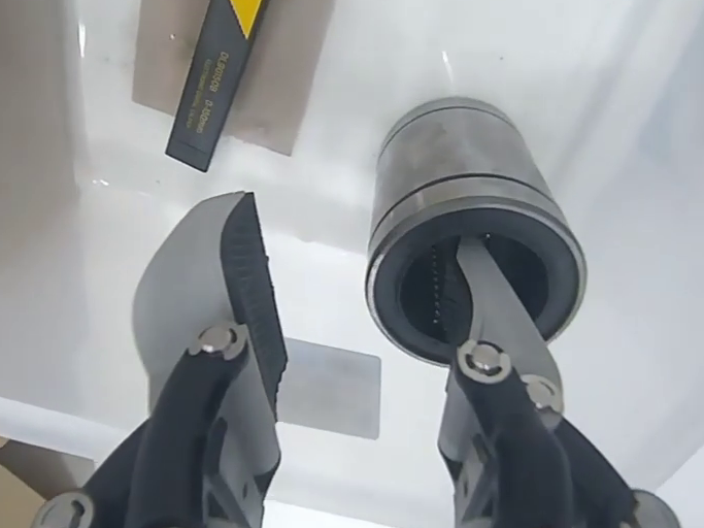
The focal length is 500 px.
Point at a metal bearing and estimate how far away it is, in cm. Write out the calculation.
Location: (462, 168)
Edges: (367, 247), (557, 206)
Apparent size = sqrt((557 - 367)**2 + (247 - 206)**2) = 194 px
Real size ~ 4.4 cm
Distance from the camera = focal length * real size / apparent size = 500 * 4.4 / 194 = 11.3 cm
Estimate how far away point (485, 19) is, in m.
0.147
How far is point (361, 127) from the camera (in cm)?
16.9
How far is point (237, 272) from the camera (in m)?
0.116
